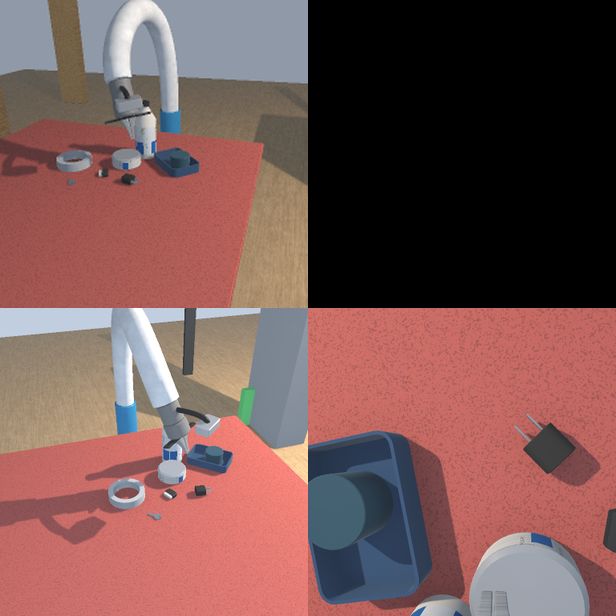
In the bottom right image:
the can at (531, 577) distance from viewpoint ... 16.8 centimeters
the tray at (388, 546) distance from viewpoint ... 21.6 centimeters
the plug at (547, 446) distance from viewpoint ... 17.7 centimeters
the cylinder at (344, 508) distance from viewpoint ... 17.9 centimeters
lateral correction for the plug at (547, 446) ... Right
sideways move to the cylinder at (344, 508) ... 11.1 centimeters left
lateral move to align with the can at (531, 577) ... 2.5 centimeters right
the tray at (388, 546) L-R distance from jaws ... 9.5 centimeters left
